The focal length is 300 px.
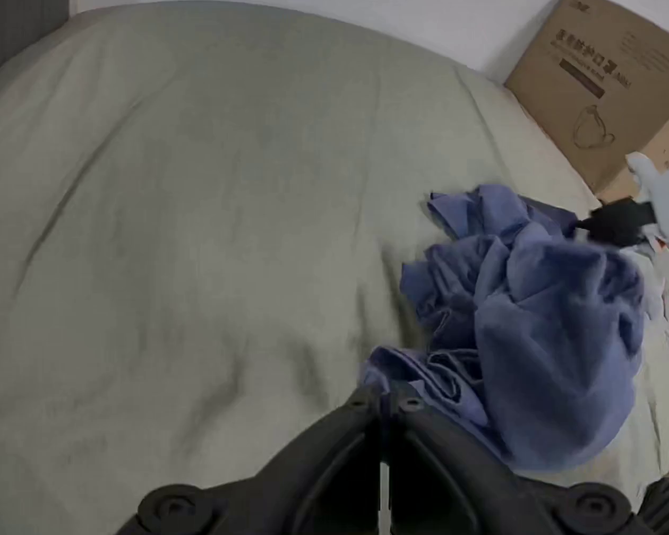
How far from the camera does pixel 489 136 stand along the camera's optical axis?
458 millimetres

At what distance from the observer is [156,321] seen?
6.51 inches

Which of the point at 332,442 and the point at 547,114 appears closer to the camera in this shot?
the point at 332,442

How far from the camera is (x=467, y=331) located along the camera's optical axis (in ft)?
0.65

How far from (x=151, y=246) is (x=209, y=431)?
128mm

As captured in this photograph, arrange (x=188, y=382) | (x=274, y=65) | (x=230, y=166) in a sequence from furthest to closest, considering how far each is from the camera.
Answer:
(x=274, y=65) → (x=230, y=166) → (x=188, y=382)

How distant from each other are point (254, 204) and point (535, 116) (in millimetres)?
951

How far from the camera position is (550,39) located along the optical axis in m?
0.62

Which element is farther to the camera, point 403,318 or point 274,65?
point 274,65

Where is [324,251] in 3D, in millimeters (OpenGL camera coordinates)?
(-8, 12, -226)

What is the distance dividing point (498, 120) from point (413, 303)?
1.851 feet

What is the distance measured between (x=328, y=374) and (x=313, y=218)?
0.403 feet

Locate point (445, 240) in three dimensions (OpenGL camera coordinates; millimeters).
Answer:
(103, 25, -267)

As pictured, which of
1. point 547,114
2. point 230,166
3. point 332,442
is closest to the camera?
point 332,442

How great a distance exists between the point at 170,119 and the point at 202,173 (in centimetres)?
10.1

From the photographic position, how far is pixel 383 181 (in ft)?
0.96

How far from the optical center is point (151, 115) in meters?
0.26

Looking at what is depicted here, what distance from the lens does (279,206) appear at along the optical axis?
23.8 cm

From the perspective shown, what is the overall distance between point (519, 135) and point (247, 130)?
22.78 inches

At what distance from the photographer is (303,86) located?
366 mm

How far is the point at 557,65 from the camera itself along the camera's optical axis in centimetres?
61.7

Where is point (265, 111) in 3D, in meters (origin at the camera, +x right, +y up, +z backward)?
(-0.082, 0.173, -0.308)

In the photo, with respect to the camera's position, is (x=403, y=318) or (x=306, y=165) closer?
(x=403, y=318)
